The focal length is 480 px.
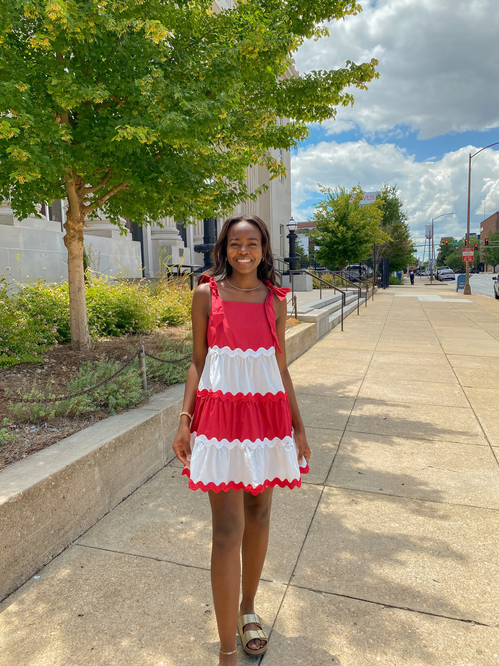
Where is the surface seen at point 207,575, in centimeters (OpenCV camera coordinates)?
(-24, 137, 273)

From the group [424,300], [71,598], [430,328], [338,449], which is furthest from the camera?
[424,300]

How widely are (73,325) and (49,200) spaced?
1.47 m

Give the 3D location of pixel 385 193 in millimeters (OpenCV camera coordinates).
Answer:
(12134, -12443, 43000)

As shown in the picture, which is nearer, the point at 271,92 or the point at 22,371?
the point at 22,371

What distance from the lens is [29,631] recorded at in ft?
7.60

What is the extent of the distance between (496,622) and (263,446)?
150 centimetres

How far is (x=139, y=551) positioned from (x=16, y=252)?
6958mm

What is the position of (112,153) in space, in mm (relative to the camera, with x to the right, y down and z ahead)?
(-1378, -1799, 4844)

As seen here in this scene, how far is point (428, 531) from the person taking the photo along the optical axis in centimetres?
315

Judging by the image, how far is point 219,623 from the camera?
1.99 m

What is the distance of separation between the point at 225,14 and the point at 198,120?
298 centimetres

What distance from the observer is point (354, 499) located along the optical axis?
11.8 feet

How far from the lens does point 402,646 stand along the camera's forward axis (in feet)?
7.21

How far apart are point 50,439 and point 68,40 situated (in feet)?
10.1

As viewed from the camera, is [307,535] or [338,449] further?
[338,449]

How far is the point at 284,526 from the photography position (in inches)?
127

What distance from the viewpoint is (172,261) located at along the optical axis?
47.9ft

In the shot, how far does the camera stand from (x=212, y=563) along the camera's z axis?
1.97 m

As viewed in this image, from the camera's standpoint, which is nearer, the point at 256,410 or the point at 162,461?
the point at 256,410

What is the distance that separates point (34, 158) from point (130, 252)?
8.26 meters

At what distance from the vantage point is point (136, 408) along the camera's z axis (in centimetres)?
421

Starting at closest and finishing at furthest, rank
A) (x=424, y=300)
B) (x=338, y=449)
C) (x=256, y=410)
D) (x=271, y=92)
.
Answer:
(x=256, y=410), (x=338, y=449), (x=271, y=92), (x=424, y=300)
